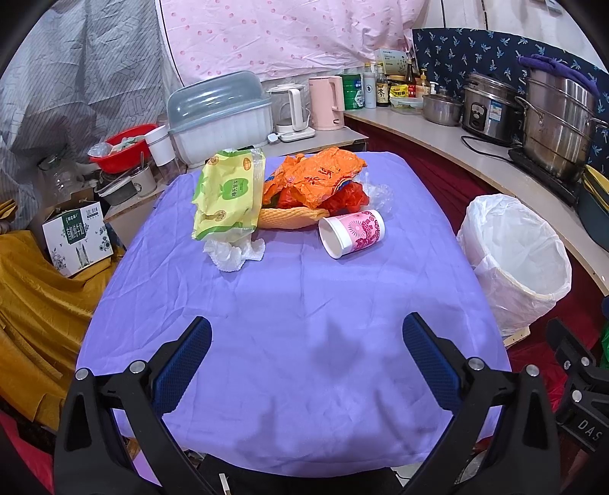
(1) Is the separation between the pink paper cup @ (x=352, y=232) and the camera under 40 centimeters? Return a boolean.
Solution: true
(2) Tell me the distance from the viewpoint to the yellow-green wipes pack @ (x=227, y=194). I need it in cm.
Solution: 32.8 centimeters
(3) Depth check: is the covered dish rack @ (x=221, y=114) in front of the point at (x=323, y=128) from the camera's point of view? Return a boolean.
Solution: true
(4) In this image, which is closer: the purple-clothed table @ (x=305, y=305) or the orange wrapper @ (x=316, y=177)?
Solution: the purple-clothed table
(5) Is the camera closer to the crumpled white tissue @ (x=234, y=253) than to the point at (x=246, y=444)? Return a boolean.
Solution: false
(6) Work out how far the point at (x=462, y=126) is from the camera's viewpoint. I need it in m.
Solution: 0.728 meters
